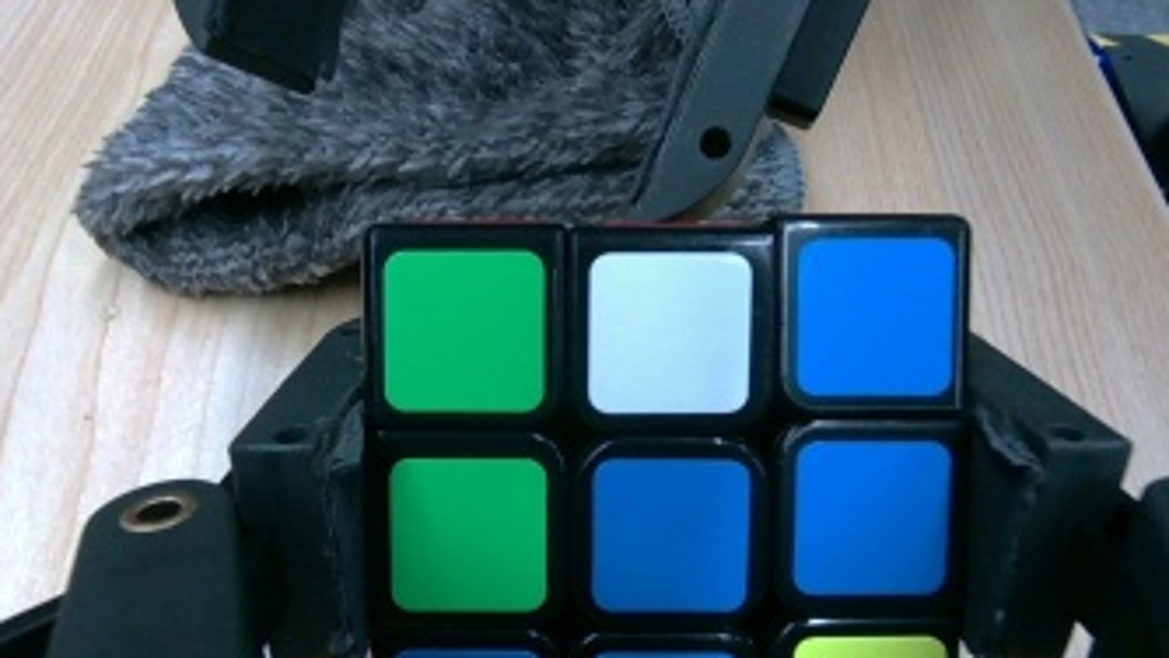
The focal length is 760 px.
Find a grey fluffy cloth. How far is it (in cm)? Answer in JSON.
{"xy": [498, 127], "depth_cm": 14.0}
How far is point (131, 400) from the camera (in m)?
0.150
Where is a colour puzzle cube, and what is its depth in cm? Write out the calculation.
Pixel: (666, 393)
Edges: (369, 507), (957, 507)
Span in the image = 957 - 369 = 588 px
Physical span ≈ 4.9 cm
Depth = focal length × physical span / span in the image = 760 × 4.9 / 588 = 6.3 cm
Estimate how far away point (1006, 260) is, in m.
0.167
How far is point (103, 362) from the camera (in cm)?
15.5
